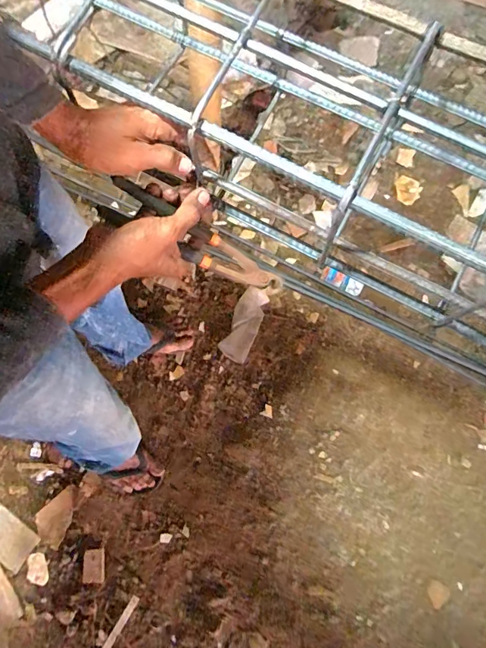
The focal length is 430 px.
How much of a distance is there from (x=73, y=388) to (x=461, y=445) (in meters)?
1.030

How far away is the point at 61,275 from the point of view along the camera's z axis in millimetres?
403

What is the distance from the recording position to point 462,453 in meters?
1.158

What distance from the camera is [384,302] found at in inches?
50.38

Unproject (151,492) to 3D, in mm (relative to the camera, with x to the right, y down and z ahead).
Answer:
(-232, 428, 1098)

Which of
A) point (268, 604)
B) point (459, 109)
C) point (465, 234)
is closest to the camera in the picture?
point (459, 109)

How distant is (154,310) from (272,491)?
586 mm

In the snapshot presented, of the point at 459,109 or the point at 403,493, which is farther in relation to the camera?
the point at 403,493

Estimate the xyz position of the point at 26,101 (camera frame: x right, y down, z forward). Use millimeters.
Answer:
(-191, -196, 382)

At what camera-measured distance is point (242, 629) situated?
3.364ft

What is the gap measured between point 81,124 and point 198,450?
905 mm

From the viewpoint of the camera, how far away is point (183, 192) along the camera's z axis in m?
0.455

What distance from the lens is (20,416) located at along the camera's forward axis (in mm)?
530

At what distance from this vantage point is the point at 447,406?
3.894ft

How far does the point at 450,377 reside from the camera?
1.207 meters

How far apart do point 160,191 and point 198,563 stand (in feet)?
3.139

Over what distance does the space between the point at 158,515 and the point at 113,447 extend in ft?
1.366

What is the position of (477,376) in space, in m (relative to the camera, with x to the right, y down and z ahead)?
(0.656, 0.147, 1.209)

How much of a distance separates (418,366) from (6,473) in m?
1.138

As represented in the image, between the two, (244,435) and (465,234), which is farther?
(465,234)

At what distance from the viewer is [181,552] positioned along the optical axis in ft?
3.517

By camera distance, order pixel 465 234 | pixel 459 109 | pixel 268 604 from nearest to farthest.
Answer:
pixel 459 109 → pixel 268 604 → pixel 465 234
